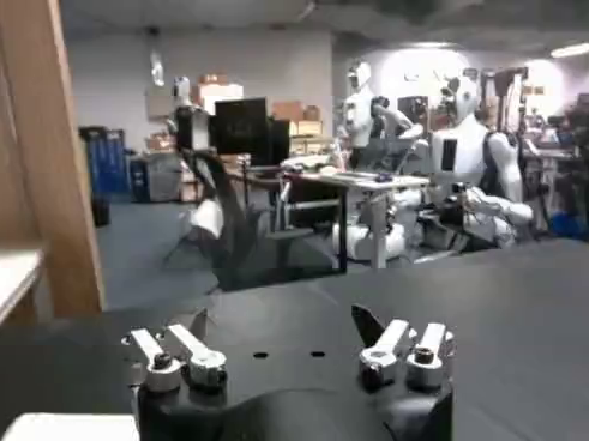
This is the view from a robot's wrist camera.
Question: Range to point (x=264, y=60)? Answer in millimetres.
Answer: The depth is 6953 millimetres.

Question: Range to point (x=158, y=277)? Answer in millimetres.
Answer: The depth is 3116 millimetres.

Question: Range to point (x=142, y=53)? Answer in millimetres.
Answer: The depth is 6562 millimetres.

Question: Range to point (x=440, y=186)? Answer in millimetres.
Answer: The depth is 2189 millimetres.

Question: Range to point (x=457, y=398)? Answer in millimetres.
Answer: The depth is 397 millimetres.

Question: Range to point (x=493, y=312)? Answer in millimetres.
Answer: The depth is 576 millimetres.

